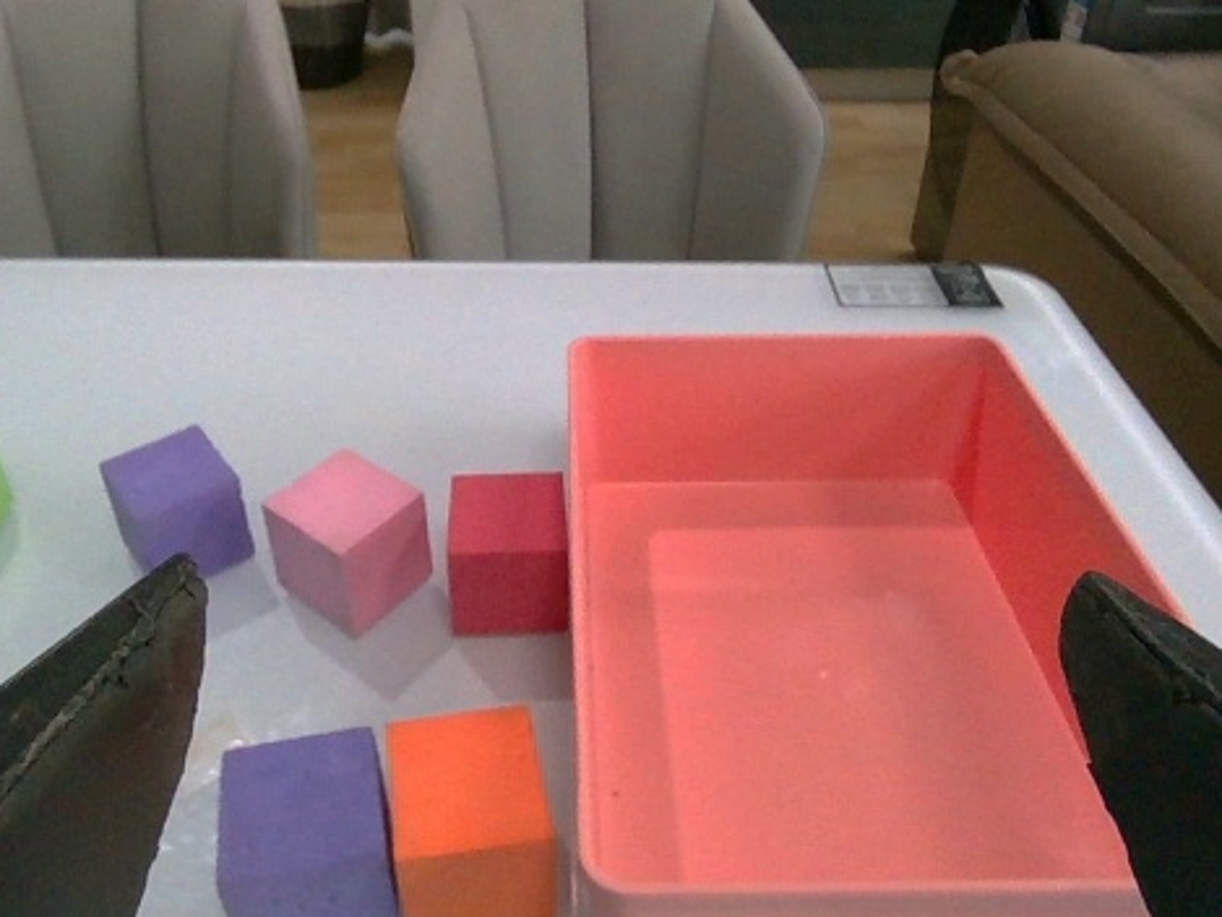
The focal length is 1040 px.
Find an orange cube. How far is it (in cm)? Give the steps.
Location: (475, 845)
Edge pixels: (395, 836), (547, 814)
Size in the image = √((547 - 395)² + (836 - 814)²) = 154 px
Real size ≈ 5.7 cm
Distance from the camera = focal length × real size / size in the image = 1040 × 5.7 / 154 = 38.5 cm
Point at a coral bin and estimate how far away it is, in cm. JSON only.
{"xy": [835, 532], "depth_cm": 60.5}
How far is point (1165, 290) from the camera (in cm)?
114.5
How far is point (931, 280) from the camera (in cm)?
87.9
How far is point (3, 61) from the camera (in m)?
1.138
